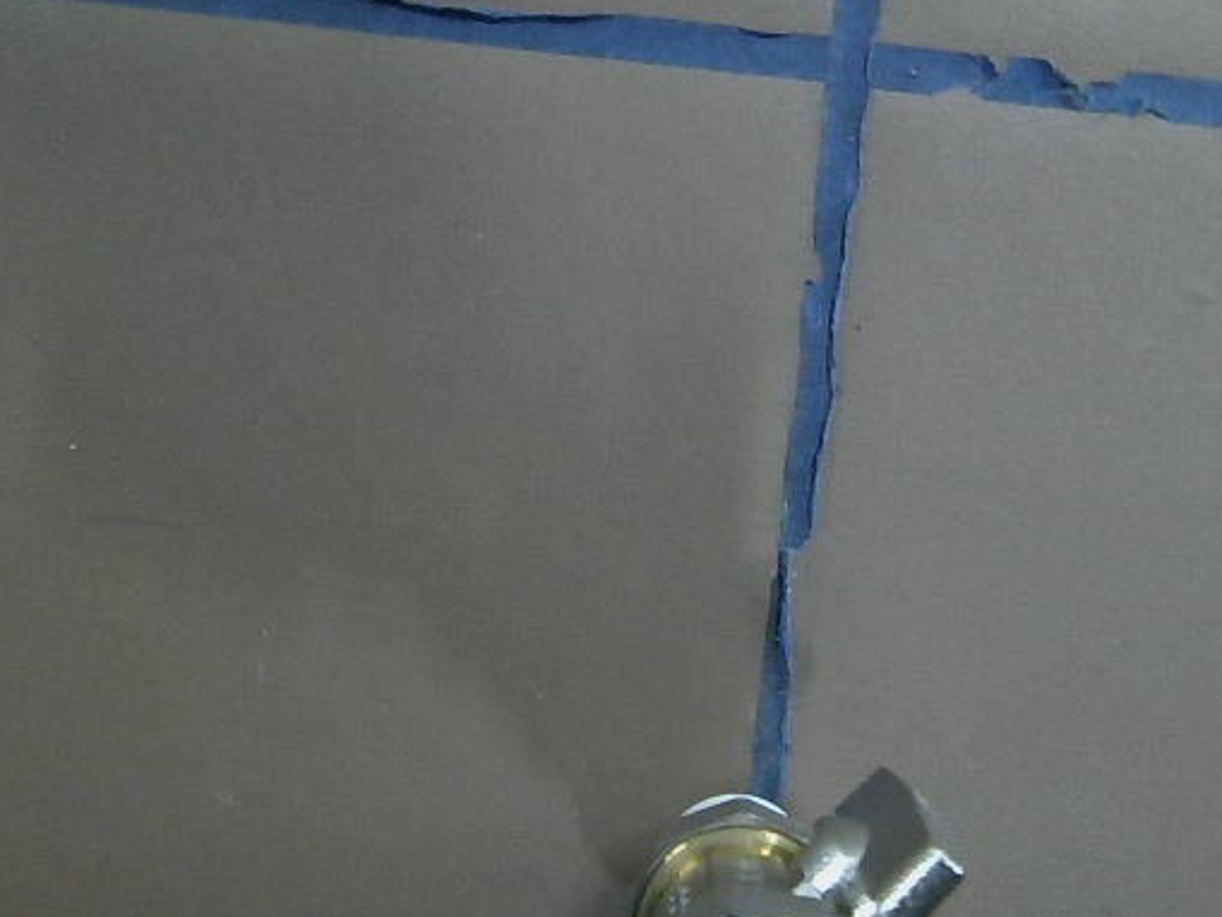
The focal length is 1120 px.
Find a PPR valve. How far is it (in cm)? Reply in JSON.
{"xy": [764, 908], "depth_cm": 18.2}
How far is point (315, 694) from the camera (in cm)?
23.6
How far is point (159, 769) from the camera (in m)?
0.236
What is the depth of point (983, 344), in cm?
23.9
